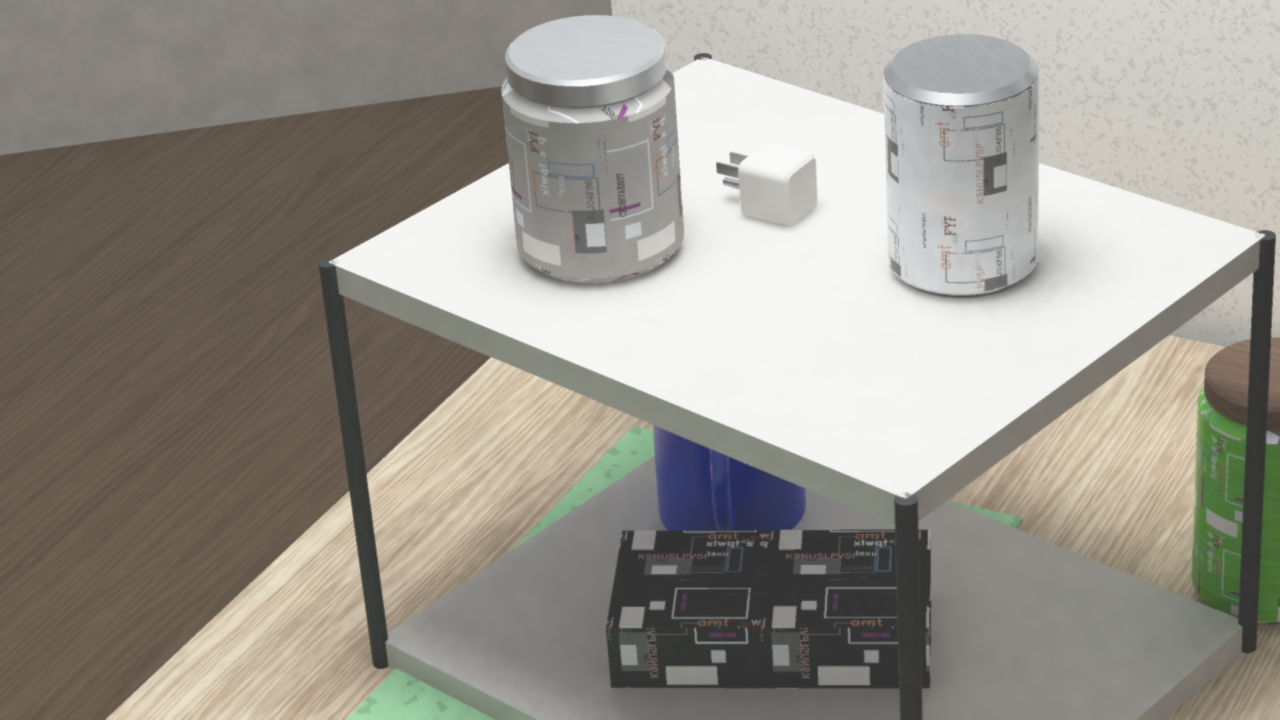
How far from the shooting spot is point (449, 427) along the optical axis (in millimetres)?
1892

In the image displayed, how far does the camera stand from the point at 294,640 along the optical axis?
1708 mm

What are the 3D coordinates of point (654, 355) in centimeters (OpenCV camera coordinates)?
(0.7, -0.2, 145.4)

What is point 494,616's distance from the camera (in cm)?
168.6

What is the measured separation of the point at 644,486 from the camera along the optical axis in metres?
1.789

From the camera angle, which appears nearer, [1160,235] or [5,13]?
[1160,235]

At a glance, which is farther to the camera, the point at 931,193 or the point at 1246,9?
the point at 1246,9

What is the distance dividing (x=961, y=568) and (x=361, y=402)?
6.468 feet

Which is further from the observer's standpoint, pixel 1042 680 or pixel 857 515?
pixel 857 515

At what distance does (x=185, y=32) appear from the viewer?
419.2 cm

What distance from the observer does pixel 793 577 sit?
162.9cm

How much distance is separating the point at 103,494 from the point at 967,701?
79.81 inches

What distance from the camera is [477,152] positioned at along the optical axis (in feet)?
13.597

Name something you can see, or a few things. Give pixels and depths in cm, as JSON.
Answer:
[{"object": "jar", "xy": [593, 148], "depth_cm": 147.2}, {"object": "plug", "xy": [773, 183], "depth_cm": 154.3}]

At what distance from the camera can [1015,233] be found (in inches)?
57.77

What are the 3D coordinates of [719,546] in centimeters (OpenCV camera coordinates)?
(4.3, 10.1, 165.9)

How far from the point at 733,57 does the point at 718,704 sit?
1.833 feet

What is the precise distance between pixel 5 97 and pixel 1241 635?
112.88 inches
